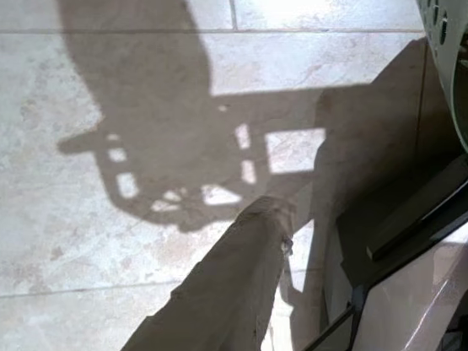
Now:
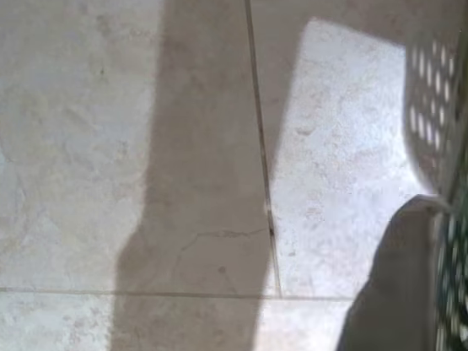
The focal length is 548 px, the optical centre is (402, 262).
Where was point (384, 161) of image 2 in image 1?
out of view
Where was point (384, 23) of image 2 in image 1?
out of view
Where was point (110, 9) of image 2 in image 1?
out of view
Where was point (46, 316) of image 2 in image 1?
[9, 59]
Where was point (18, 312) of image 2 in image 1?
out of view
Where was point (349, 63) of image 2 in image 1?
out of view
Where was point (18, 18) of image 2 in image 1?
out of view
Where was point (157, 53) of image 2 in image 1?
out of view
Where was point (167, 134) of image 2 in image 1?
out of view
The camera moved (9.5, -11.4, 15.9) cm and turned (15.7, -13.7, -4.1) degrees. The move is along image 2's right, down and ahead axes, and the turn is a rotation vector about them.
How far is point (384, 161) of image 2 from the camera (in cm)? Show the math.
Match in image 1: out of view, so can't triangulate
Depth by eye: about 44.1 cm
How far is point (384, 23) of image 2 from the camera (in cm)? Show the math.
Match in image 1: out of view, so can't triangulate
Depth by eye: about 40.2 cm
